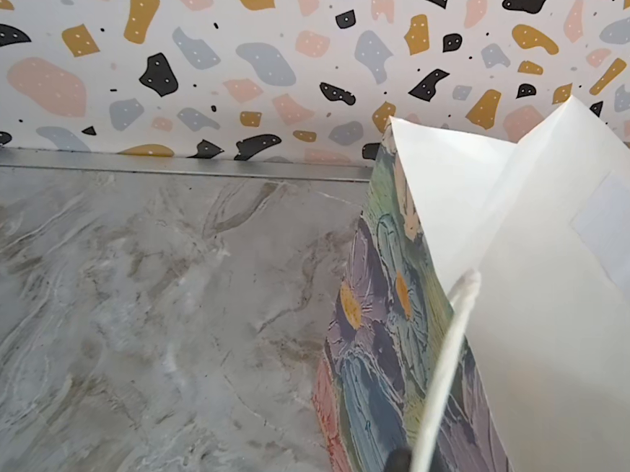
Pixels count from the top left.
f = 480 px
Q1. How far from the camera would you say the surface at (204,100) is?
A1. 51.2 cm

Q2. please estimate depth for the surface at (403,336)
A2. 18.6 cm

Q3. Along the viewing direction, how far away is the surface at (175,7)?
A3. 43.8 cm

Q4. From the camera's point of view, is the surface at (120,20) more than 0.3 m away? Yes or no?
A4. yes

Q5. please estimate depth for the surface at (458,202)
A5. 21.5 cm

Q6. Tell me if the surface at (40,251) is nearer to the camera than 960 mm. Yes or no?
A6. yes

